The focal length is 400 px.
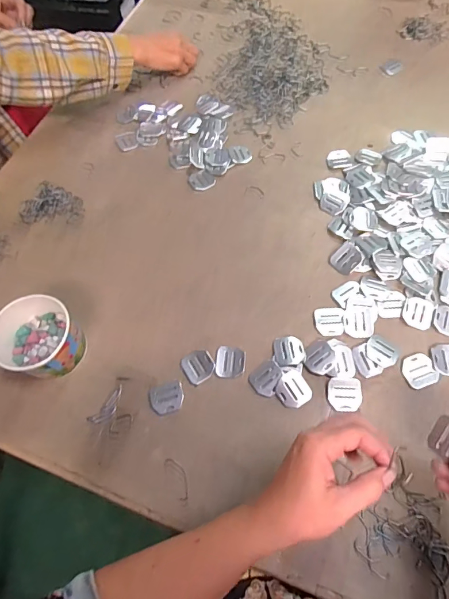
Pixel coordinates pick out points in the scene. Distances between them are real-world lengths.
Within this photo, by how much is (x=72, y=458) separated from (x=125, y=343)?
148 mm

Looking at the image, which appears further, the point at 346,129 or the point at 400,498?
the point at 346,129

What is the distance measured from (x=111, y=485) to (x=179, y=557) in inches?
6.44

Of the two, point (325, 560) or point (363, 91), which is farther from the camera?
point (363, 91)

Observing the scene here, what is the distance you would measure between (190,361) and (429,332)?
30.9 cm

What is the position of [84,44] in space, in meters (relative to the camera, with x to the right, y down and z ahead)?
(-0.223, -0.409, 0.641)

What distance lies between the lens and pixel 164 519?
0.452 m

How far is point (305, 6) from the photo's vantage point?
859 mm

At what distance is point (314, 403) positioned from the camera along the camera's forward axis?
0.485m

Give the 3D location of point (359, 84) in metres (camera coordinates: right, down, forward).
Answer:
(0.253, -0.403, 0.729)

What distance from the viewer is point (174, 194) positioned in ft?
2.119

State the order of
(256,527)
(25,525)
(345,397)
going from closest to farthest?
(256,527) < (345,397) < (25,525)

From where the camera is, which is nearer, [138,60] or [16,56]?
[16,56]

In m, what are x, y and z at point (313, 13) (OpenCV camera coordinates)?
(0.192, -0.619, 0.843)

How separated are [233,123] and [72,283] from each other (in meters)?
0.393

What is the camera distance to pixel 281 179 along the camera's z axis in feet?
2.111

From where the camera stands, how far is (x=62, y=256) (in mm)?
613

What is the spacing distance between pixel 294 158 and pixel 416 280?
28.5 centimetres

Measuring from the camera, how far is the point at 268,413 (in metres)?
0.488

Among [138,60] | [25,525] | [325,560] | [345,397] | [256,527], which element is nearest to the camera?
[256,527]

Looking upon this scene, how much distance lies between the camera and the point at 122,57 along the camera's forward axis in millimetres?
678

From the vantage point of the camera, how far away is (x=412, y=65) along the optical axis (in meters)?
0.736

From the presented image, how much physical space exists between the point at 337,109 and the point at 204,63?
11.55 inches
